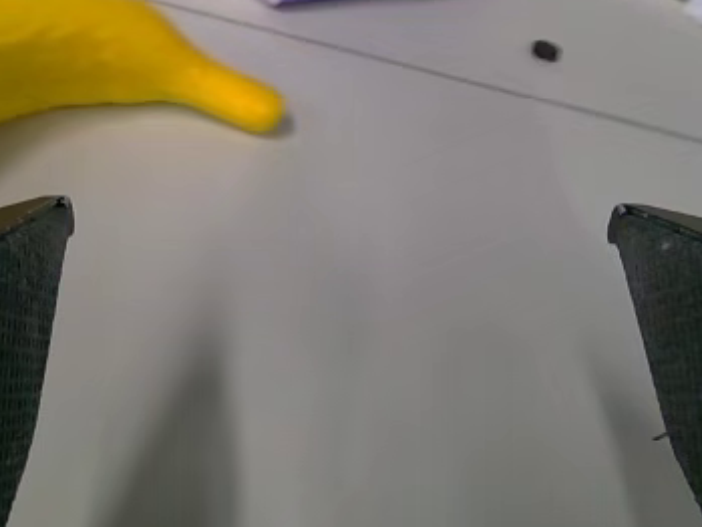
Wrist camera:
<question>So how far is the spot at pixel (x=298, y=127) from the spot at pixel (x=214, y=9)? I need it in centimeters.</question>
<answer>7.0 cm</answer>
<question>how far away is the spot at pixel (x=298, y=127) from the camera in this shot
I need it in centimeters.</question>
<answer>21.2 cm</answer>
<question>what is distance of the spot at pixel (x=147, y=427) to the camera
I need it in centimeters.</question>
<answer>13.4 cm</answer>
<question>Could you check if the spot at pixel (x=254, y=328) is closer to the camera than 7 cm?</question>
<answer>no</answer>
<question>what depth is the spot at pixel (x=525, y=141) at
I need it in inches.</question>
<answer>9.3 in</answer>
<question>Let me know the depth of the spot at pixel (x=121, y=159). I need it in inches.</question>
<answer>7.2 in</answer>
